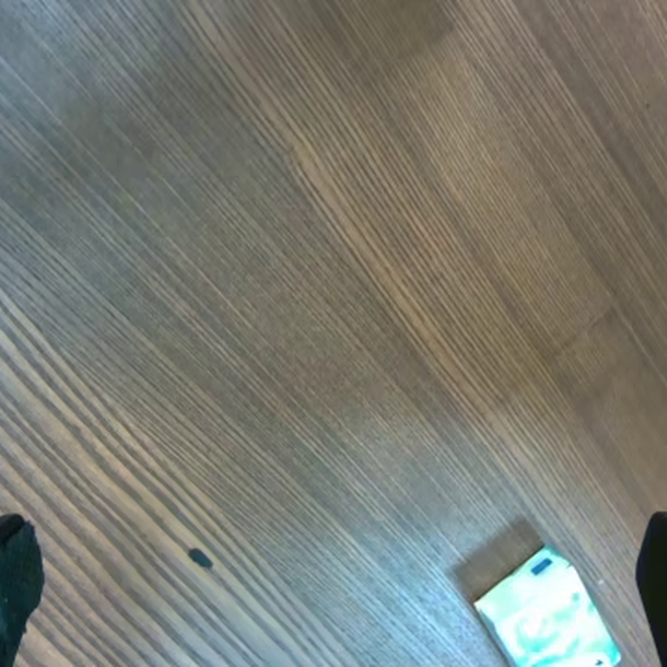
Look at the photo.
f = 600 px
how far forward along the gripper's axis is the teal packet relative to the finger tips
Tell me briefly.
About 14.4 cm.
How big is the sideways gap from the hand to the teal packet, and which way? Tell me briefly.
Best guess: 10.3 cm to the right.
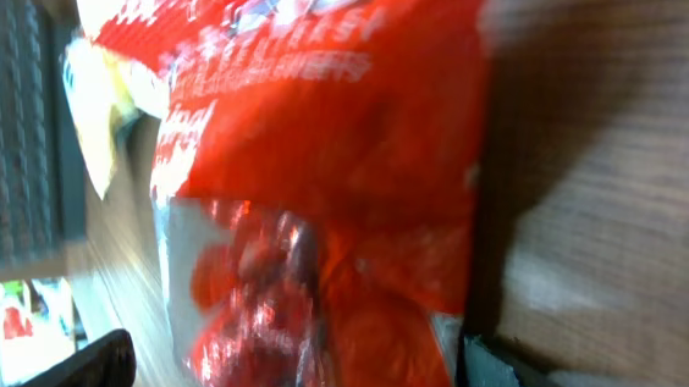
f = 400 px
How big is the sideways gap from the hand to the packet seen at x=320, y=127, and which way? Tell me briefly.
Best guess: 0.5 cm to the right.
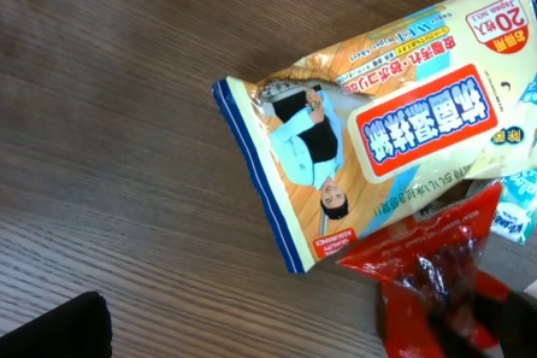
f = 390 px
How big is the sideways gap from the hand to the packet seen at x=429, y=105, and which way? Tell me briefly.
Best guess: 7.8 cm to the right.
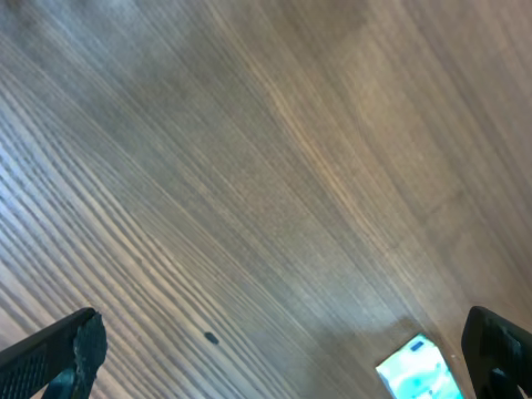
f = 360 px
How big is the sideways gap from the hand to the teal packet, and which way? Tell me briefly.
Best guess: 11.5 cm to the right.
